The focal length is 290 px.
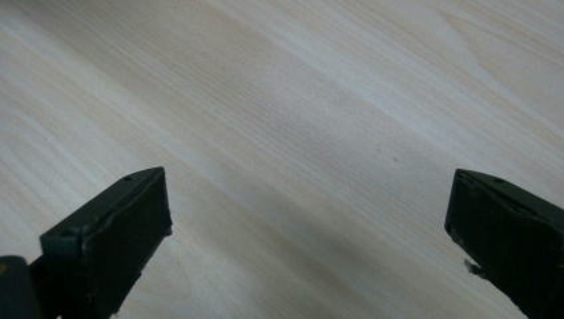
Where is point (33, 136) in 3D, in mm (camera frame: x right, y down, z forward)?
(-130, -13, 150)

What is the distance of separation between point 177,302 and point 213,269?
0.022m

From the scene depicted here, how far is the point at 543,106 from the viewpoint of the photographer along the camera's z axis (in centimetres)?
14.6

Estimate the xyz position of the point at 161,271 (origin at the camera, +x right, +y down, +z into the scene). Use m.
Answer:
(-0.056, 0.052, 0.135)

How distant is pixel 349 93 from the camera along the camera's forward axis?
0.493ft

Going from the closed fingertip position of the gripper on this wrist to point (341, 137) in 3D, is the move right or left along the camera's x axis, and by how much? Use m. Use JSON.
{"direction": "right", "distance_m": 0.021}

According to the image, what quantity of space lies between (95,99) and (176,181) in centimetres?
6.5

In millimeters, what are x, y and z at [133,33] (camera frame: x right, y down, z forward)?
(-83, -71, 162)

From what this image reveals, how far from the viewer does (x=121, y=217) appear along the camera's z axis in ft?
0.217

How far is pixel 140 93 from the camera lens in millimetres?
154

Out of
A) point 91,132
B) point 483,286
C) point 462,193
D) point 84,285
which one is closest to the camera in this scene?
point 84,285

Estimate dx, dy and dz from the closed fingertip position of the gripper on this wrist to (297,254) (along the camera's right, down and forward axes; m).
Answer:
(-0.001, 0.036, 0.022)

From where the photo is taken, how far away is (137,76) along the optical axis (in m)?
0.156

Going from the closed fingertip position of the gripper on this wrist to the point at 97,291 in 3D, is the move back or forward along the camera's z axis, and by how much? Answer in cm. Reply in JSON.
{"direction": "back", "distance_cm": 5.3}

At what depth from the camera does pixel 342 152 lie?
144mm

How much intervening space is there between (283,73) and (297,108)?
0.069 feet

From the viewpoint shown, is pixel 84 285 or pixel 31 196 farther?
pixel 31 196

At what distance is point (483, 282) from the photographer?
12.9 centimetres

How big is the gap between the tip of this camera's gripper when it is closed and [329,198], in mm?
32

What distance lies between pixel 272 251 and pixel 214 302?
3.4cm

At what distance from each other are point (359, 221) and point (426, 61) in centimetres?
9.2

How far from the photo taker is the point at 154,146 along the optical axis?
147 mm

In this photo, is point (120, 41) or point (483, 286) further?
point (120, 41)

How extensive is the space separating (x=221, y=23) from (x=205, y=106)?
0.051 meters

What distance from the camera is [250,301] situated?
131 millimetres

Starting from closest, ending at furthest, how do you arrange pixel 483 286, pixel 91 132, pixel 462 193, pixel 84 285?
1. pixel 84 285
2. pixel 462 193
3. pixel 483 286
4. pixel 91 132
